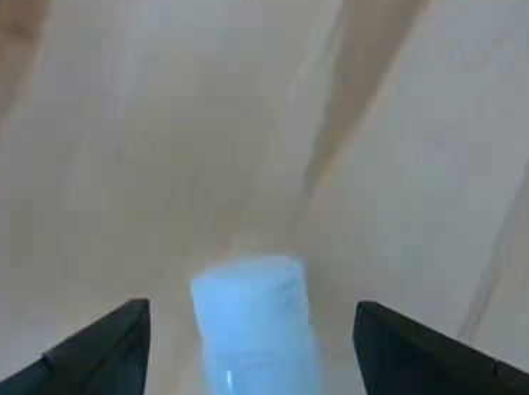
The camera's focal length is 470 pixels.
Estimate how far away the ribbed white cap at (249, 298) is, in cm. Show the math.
Real span ≈ 2.8 cm
Opposite edges: (245, 260), (256, 349)
Apparent span = √((256 - 245)² + (349 - 260)²) = 90 px
Depth = focal length · real span / apparent span = 470 · 2.8 / 90 = 14.6 cm
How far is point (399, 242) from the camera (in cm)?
15.4
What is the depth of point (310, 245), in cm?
14.9
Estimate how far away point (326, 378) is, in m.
0.16
